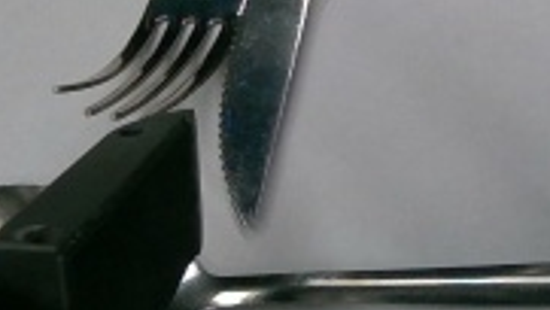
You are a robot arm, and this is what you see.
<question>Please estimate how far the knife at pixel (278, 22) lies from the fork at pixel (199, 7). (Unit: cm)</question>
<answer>~2.0 centimeters</answer>
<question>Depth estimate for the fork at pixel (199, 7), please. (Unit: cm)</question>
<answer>~15.5 centimeters</answer>
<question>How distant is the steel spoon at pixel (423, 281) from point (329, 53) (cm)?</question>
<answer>~5.5 centimeters</answer>
